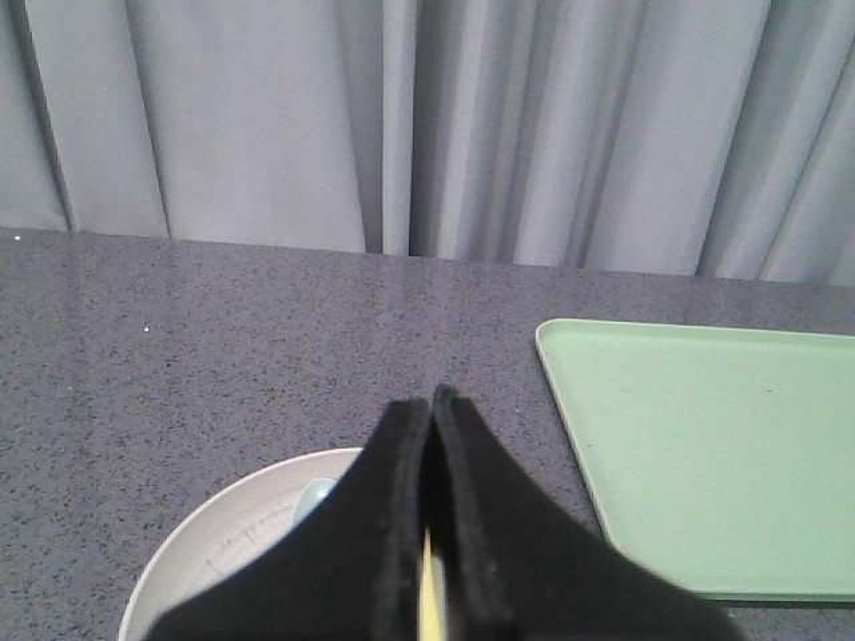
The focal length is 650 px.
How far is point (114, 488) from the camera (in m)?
0.36
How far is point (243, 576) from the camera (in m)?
0.07
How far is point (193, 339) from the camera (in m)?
0.50
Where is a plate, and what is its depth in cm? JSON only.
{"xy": [238, 524], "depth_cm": 32.9}
